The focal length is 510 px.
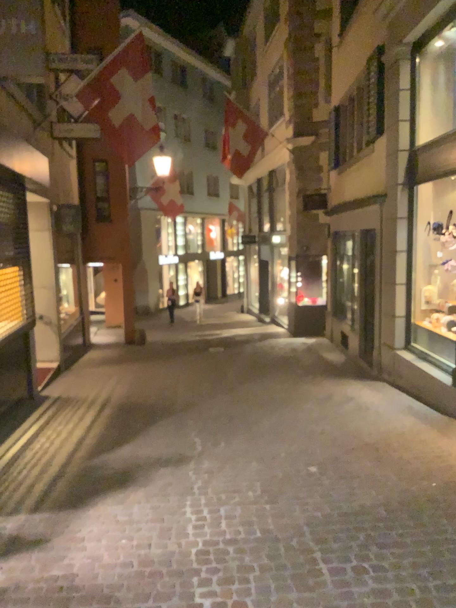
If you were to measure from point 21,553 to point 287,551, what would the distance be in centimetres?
156

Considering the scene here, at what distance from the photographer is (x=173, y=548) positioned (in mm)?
3035

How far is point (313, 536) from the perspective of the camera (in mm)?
3145

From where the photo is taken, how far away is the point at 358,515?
134 inches

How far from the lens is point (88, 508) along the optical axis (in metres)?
3.58

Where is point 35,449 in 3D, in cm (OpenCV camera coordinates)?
(-180, 142, 479)

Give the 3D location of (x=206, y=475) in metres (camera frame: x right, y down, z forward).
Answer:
(-0.17, 1.44, 4.15)

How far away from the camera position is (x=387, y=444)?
4.72m

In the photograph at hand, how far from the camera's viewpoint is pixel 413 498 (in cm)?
362

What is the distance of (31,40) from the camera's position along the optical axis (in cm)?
408

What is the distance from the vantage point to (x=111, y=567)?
9.33ft

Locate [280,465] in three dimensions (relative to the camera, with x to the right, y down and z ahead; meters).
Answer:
(0.45, 1.42, 4.31)

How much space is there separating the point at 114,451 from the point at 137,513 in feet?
4.25

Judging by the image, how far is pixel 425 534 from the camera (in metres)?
3.13
